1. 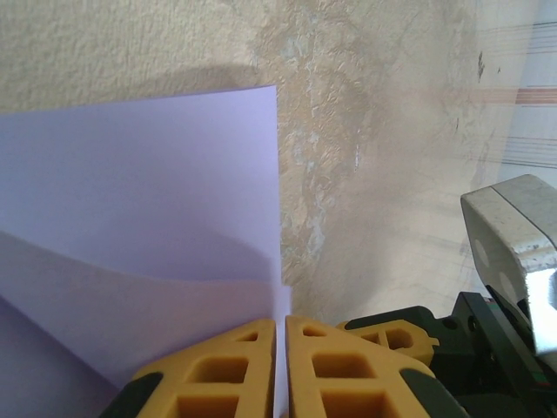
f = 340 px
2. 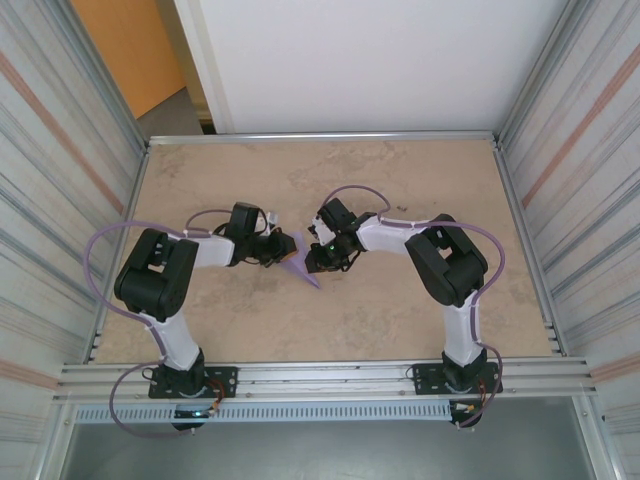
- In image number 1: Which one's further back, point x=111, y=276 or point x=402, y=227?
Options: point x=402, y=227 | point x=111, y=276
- point x=402, y=227
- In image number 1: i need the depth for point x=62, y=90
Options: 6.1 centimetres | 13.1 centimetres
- 6.1 centimetres
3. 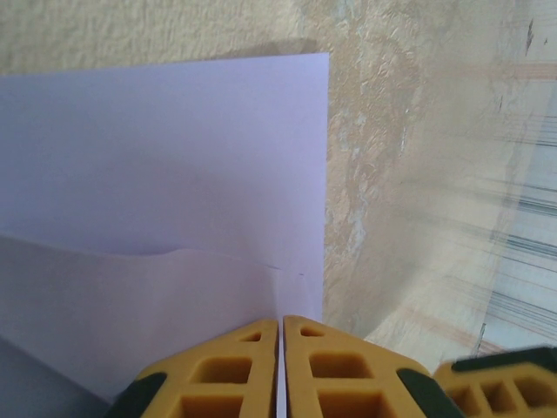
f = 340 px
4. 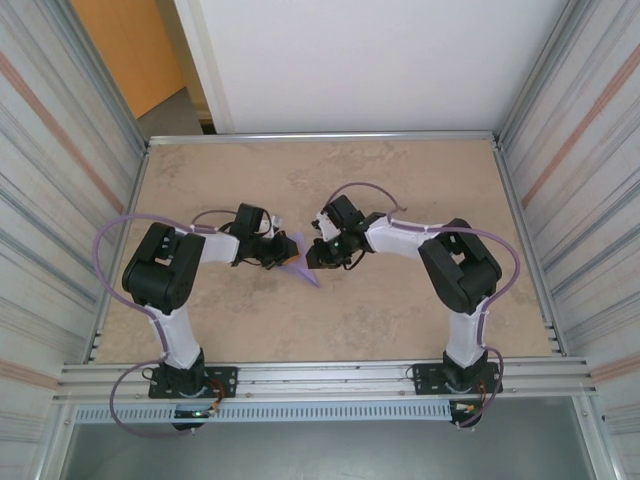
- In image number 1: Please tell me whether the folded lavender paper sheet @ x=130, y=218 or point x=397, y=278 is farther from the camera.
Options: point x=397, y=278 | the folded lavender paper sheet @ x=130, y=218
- point x=397, y=278
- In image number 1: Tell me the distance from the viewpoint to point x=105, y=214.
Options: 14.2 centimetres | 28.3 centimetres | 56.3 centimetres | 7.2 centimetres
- 7.2 centimetres
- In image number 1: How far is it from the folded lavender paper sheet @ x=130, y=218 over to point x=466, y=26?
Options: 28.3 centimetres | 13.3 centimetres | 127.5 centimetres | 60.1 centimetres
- 28.3 centimetres
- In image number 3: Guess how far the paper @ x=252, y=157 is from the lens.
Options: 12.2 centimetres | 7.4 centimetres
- 7.4 centimetres
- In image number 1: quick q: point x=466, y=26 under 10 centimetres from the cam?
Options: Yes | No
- No
